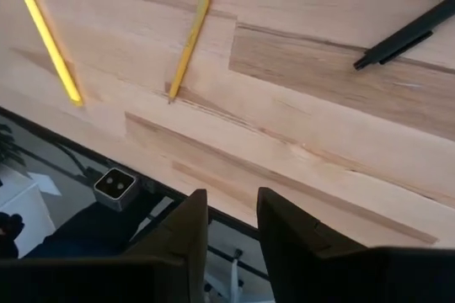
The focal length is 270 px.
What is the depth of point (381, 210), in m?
0.240
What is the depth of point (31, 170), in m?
2.691
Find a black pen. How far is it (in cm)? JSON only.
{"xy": [410, 40], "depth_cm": 16.4}
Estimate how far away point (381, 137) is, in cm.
20.5
